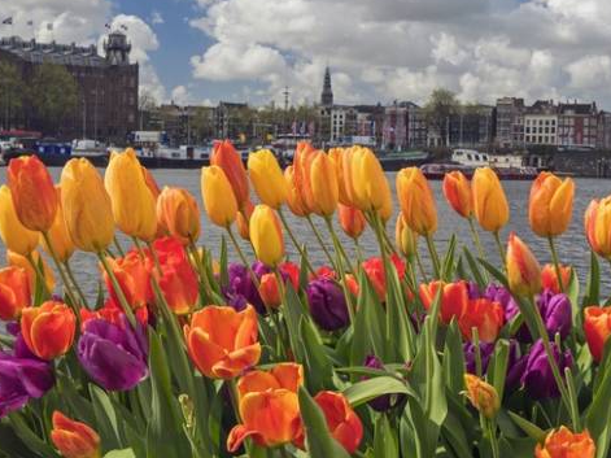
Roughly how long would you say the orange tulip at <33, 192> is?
59 mm
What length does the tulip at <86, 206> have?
72 mm
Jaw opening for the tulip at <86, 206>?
35 mm
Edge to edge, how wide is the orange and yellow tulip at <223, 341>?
52 mm
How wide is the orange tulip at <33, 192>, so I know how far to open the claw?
33 mm
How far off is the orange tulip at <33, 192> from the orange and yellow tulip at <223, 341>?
187 mm
